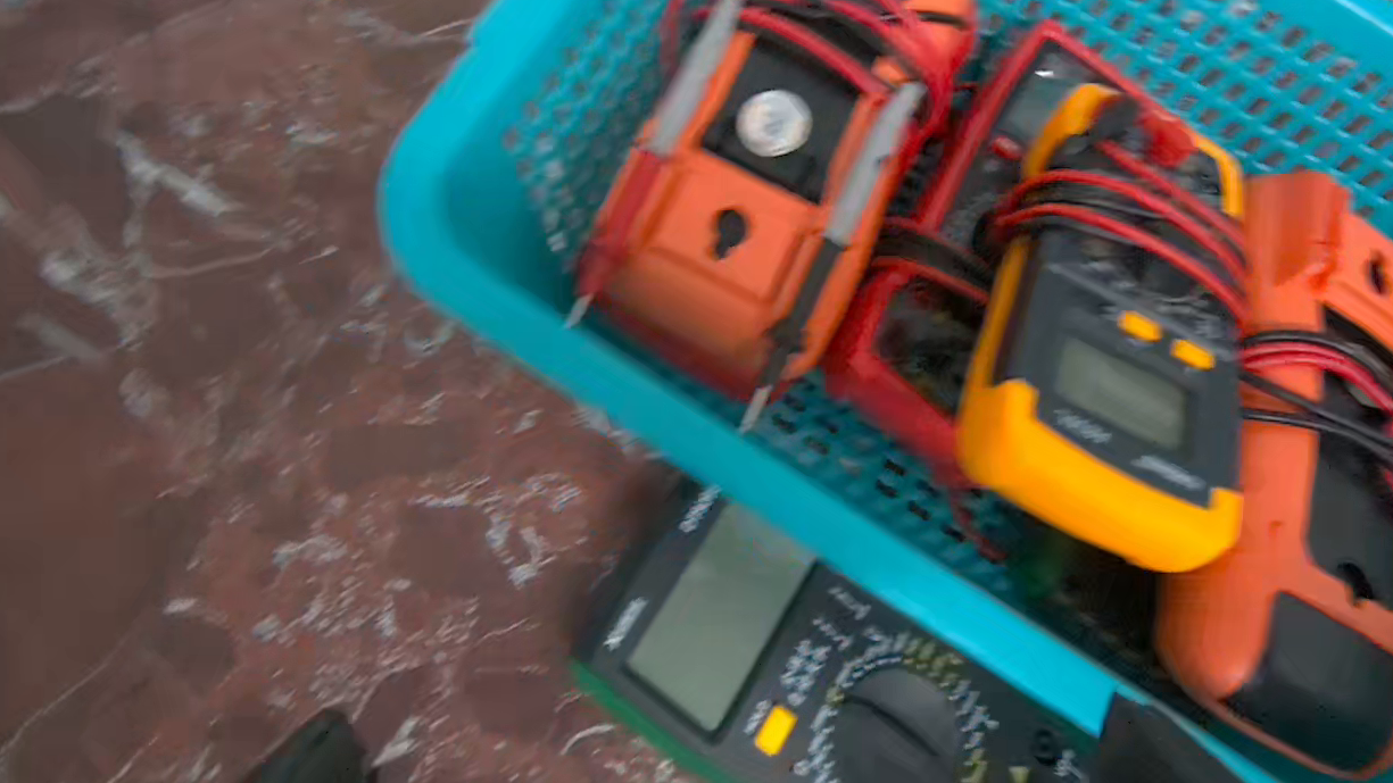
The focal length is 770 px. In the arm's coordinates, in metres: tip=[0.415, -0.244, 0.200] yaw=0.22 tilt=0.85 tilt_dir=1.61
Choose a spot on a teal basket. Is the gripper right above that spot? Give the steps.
Teal basket: at (424, 196)
Where the gripper would land: (629, 667)
Gap right in the image ≈ -0.062 m
Gap up in the image ≈ 0.106 m
Image right, in the arm's axes = (cos(yaw), sin(yaw)) = (cos(0.22), sin(0.22)) = (0.976, 0.218)
Image up, in the arm's axes = (-sin(yaw), cos(yaw)) = (-0.218, 0.976)
Move = gap right · image right + gap up · image up = -0.062 · (0.976, 0.218) + 0.106 · (-0.218, 0.976) = (-0.084, 0.090) m
New position = tip + move = (0.415, -0.244) + (-0.084, 0.090) = (0.331, -0.154) m
Distance to move = √((-0.084)² + 0.090²) = 0.123 m
Lined up (within 0.02 m)? 0.123 ≥ 0.02, so no
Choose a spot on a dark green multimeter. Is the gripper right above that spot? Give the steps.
Dark green multimeter: at (826, 726)
Where the gripper would land: (629, 667)
Gap right in the image ≈ 0.064 m
Gap up in the image ≈ -0.017 m
Image right, in the arm's axes = (cos(yaw), sin(yaw)) = (cos(0.22), sin(0.22)) = (0.976, 0.218)
Image up, in the arm's axes = (-sin(yaw), cos(yaw)) = (-0.218, 0.976)
Move = gap right · image right + gap up · image up = 0.064 · (0.976, 0.218) + (-0.017) · (-0.218, 0.976) = (0.066, -0.003) m
New position = tip + move = (0.415, -0.244) + (0.066, -0.003) = (0.481, -0.247) m
Distance to move = √(0.066² + (-0.003)²) = 0.066 m
Lined up (within 0.02 m)? 0.066 ≥ 0.02, so no
